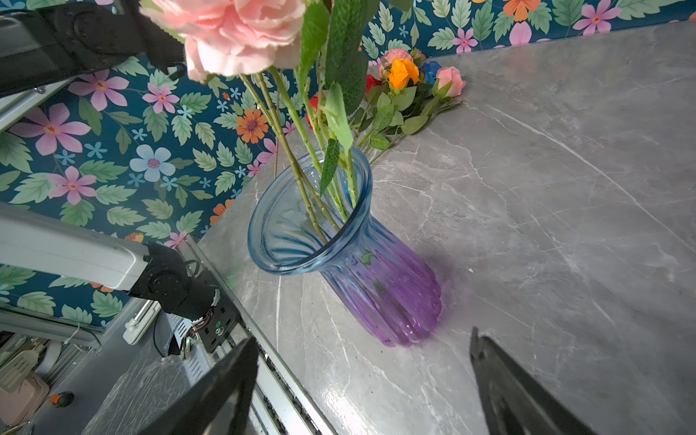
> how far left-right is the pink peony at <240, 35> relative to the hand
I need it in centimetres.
Roughly 4.9 centimetres to the left.
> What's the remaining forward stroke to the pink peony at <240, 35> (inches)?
It's 2.2 inches.
